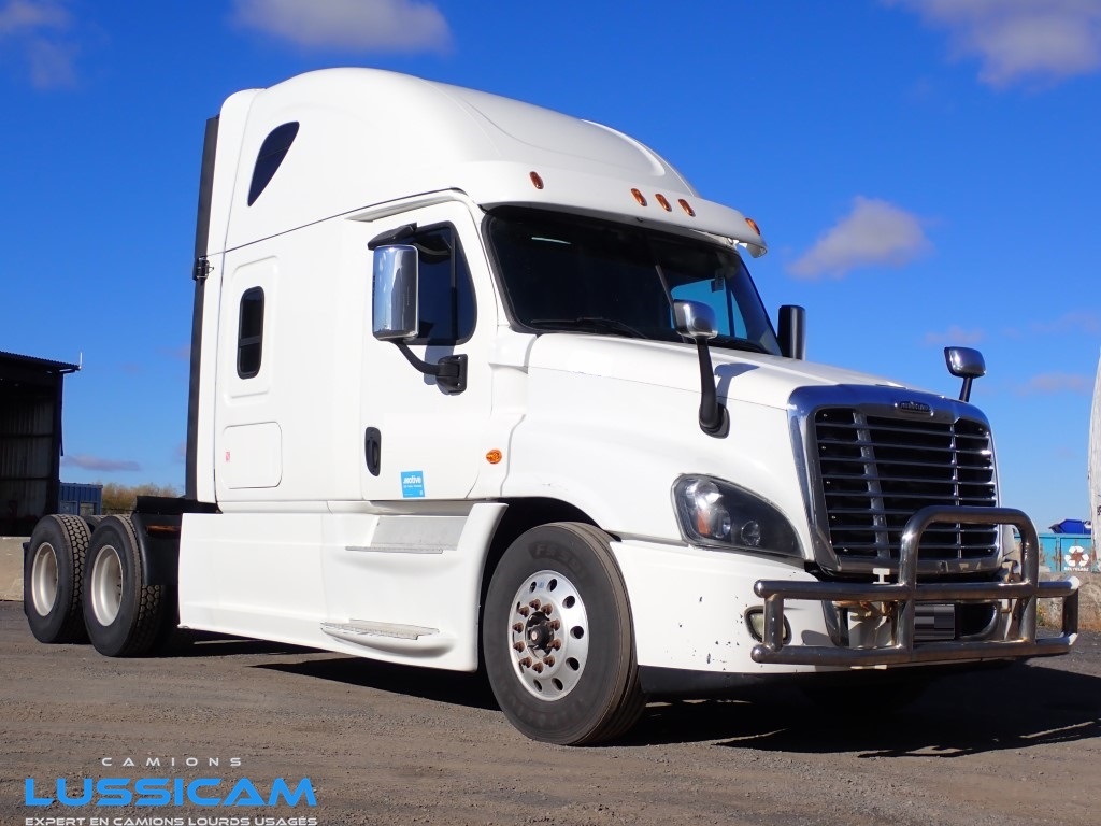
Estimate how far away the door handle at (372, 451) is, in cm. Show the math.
Opposite edges: (372, 426), (372, 475)
True size: about 27.5 cm
Size in pixels = 475 - 426 = 49 px
Focal length: about 1400 px
Depth = focal length * true size / size in pixels = 1400 * 27.5 / 49 = 785.7 cm
